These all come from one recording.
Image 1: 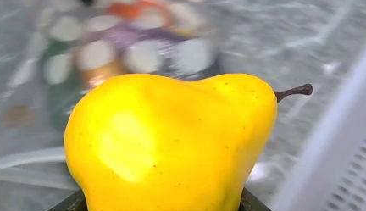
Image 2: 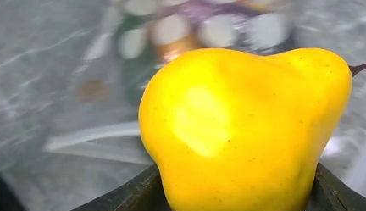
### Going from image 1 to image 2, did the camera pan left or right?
left

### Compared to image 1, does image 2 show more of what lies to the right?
no

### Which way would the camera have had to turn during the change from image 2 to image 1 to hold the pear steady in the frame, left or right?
left

